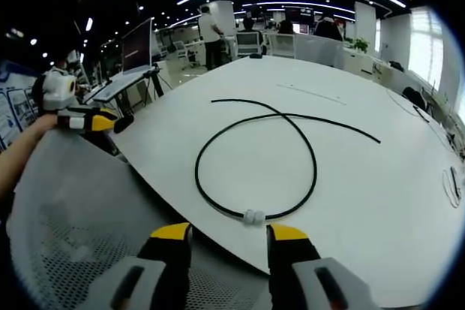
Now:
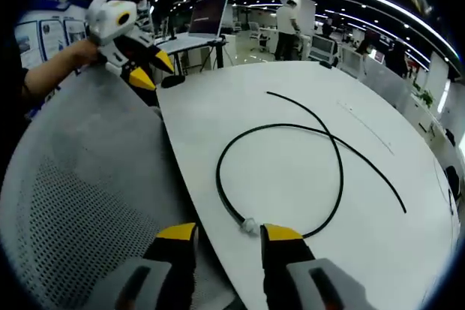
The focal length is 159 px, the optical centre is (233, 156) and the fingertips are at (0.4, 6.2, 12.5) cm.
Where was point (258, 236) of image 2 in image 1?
[261, 223]
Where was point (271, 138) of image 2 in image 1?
[232, 139]
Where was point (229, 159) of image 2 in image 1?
[203, 171]
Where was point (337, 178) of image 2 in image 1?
[304, 147]
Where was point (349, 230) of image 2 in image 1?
[336, 184]
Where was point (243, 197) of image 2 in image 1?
[231, 196]
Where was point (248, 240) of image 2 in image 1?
[255, 230]
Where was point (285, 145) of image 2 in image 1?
[246, 139]
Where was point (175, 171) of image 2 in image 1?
[160, 204]
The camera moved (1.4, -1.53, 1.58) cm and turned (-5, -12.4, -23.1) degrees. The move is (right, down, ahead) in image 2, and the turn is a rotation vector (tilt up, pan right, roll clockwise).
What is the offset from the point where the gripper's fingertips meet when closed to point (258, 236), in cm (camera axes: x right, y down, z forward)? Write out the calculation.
In image 1: (261, 223)
Lens distortion: too large to triangulate
Depth ≈ 20.8 cm
Right of the camera ≈ 3.6 cm
Down from the camera ≈ 11.6 cm
From the fingertips = (right, down, depth) - fingertips = (3.6, 11.6, 20.8) - (0.4, 6.2, 12.5) = (3.2, 5.4, 8.3) cm
Between the fingers? no
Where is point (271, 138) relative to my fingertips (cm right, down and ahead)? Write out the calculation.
In image 1: (232, 139)
Lens distortion: small
Corrected for the turn = (232, 139) rotated by (5, 12.4, 23.1) degrees = (276, 133)
Disparity in x = 276 - 271 = 5 px, too small to triangulate
Depth ≈ 33.9 cm
Right of the camera ≈ 8.2 cm
Down from the camera ≈ -4.0 cm
From the fingertips = (right, down, depth) - fingertips = (8.2, -4.0, 33.9) - (0.4, 6.2, 12.5) = (7.8, -10.2, 21.4) cm
Between the fingers? no
